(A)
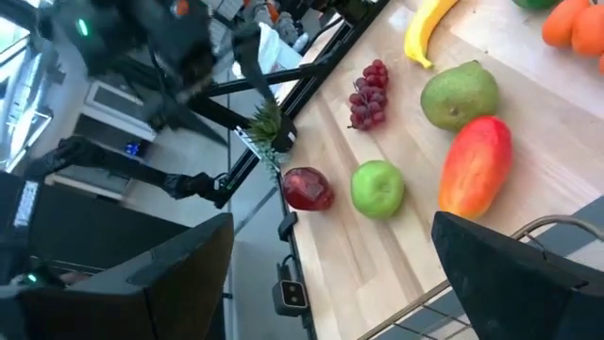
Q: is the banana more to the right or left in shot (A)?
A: right
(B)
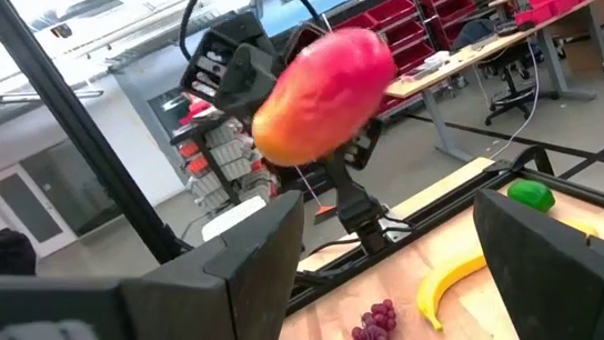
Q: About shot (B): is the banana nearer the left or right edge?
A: right
